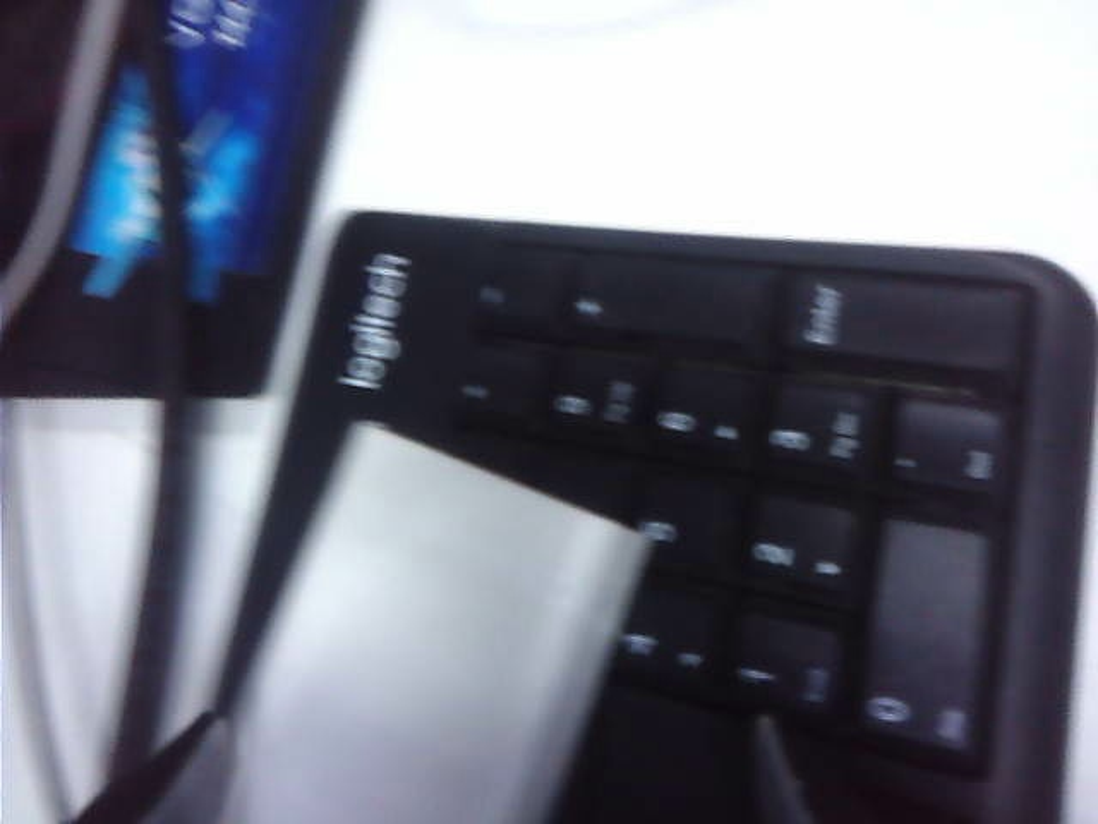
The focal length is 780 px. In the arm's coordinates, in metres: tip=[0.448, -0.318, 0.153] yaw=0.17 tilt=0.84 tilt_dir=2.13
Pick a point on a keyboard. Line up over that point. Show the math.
Keyboard: at (841, 433)
Where the gripper would land: (511, 720)
Offset right in the picture ≈ 0.041 m
Offset up in the picture ≈ 0.043 m
Picture right, in the arm's axes = (cos(yaw), sin(yaw)) = (cos(0.17), sin(0.17)) = (0.986, 0.169)
Picture up, in the arm's axes = (-sin(yaw), cos(yaw)) = (-0.169, 0.986)
Move = offset right × picture right + offset up × picture up = 0.041 × (0.986, 0.169) + 0.043 × (-0.169, 0.986) = (0.033, 0.049) m
Goal = tip + move = (0.448, -0.318) + (0.033, 0.049) = (0.481, -0.269) m
Length of the move = √(0.033² + 0.049²) = 0.059 m
Already lined up (within 0.02 m)? 0.059 ≥ 0.02, so no
